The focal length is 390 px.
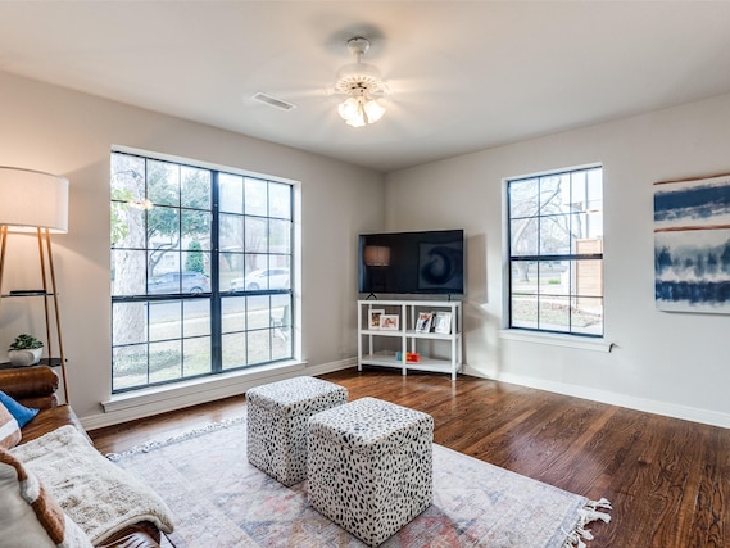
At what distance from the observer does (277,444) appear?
2185 mm

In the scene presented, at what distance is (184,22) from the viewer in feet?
6.82

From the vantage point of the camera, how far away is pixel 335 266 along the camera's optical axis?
184 inches

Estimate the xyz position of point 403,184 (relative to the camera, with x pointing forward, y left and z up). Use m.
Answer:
(5.07, -0.50, 1.16)

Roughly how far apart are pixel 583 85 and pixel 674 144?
1.04 m

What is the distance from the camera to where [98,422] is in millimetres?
2963

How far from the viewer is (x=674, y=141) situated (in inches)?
124

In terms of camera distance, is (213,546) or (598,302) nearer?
(213,546)

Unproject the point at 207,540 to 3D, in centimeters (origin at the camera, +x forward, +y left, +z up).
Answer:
(172, 69, -117)

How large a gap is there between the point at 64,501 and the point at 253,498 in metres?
1.03

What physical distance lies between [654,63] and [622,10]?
28.9 inches

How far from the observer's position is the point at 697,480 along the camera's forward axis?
2193 mm

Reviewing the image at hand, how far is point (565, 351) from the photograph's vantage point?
375 cm

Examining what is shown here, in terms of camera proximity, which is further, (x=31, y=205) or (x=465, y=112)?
(x=465, y=112)

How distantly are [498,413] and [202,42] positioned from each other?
3348 mm

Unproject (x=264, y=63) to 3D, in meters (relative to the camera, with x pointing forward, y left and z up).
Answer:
(2.49, 0.63, 1.33)

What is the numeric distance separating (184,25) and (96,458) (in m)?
2.12

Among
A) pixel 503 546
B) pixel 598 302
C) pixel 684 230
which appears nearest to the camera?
pixel 503 546

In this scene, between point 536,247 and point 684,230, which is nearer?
point 684,230

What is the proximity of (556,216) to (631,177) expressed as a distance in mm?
725

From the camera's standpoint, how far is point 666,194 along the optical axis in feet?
10.4

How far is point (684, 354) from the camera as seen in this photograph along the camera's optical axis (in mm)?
3122

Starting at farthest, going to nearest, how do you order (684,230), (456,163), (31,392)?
(456,163), (684,230), (31,392)
